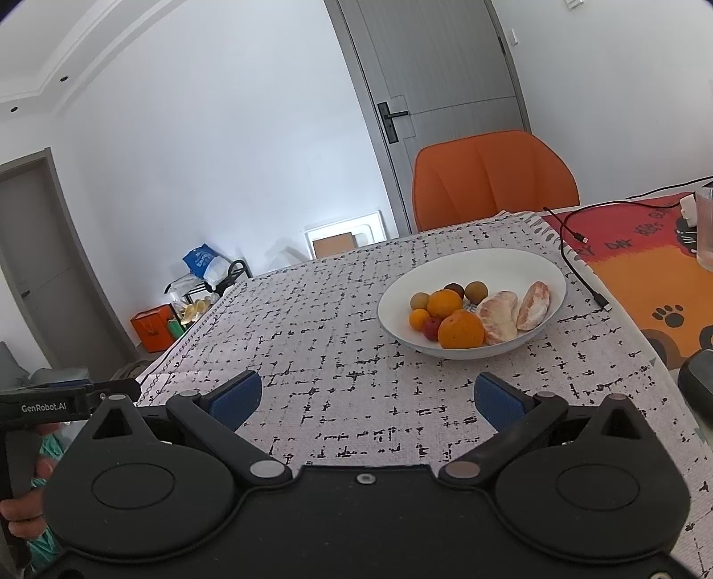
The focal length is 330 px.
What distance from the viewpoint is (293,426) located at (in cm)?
28.5

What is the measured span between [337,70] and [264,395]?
1.74m

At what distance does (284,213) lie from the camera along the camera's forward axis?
6.259 feet

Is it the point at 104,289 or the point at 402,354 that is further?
the point at 104,289

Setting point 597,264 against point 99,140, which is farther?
point 99,140

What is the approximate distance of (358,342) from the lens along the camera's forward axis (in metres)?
0.38

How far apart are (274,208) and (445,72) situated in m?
1.26

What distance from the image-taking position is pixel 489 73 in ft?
4.61

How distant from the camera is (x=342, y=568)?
34mm

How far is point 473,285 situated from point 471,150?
64.7 centimetres

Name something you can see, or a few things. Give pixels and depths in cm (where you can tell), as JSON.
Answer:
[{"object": "orange paw-print mat", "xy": [646, 272], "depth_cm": 31.5}, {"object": "black cable", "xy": [569, 261]}, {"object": "small red fruit", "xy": [430, 330], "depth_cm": 32.8}, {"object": "white bowl", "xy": [533, 263], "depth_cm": 35.3}]

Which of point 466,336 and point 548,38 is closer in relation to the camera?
point 466,336

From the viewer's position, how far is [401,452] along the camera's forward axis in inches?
9.02

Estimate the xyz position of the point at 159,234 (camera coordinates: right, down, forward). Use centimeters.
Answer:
(-148.0, -43.0, 202.1)

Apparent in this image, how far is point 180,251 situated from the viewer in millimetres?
2079

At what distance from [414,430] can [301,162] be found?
178.0 centimetres

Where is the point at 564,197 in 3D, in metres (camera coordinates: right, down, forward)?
(0.526, -0.257, 0.745)

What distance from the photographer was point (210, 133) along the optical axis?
1693 millimetres
